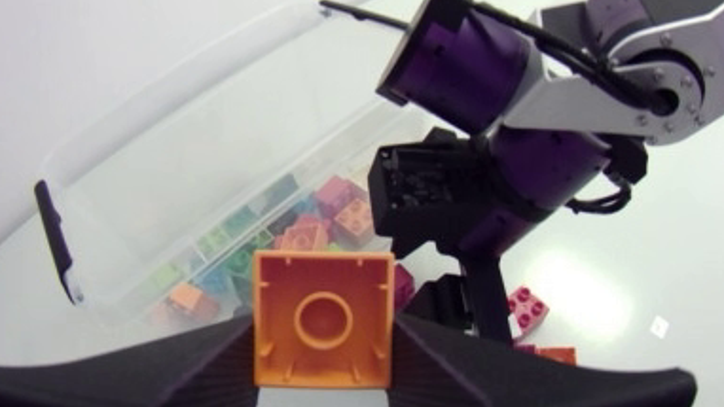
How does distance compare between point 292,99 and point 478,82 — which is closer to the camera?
point 478,82

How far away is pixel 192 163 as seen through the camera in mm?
363

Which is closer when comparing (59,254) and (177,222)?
(59,254)

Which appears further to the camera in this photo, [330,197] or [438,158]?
[330,197]

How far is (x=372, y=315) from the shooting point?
10.0 cm

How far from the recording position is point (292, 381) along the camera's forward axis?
0.094 metres

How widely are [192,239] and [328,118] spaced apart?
271 mm

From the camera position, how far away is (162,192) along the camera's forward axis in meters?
0.353

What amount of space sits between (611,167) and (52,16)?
1.970 ft

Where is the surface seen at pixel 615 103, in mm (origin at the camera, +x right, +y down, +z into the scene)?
(116, -45, 168)

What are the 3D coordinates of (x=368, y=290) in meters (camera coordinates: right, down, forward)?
(0.002, 0.021, 0.100)

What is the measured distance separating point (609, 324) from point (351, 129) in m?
0.268

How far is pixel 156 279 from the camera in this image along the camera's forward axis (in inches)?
7.41

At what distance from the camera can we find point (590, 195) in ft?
1.303

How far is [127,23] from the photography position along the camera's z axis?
1.599 ft

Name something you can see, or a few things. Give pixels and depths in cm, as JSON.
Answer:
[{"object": "container", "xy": [188, 89], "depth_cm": 33.2}, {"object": "orange brick", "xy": [325, 317], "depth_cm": 9.9}]

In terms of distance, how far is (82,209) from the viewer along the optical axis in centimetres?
28.8

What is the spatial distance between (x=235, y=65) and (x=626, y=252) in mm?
396
